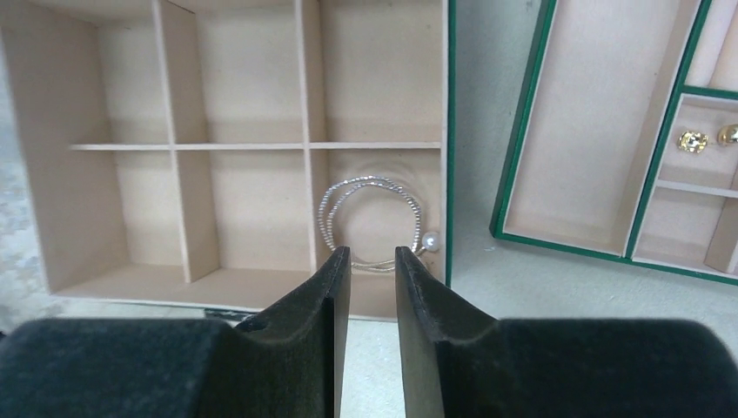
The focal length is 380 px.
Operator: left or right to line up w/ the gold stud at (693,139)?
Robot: right
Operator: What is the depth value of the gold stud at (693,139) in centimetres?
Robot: about 19.1 cm
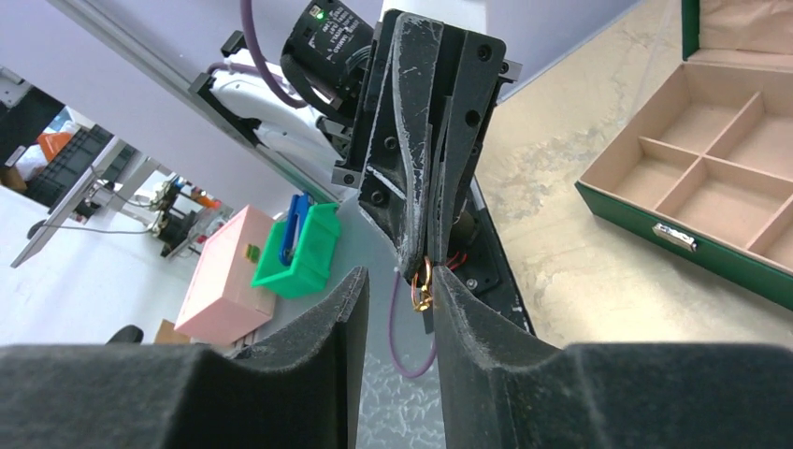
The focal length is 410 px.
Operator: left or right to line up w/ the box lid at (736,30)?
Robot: right
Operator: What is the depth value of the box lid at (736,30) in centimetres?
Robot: about 37.1 cm
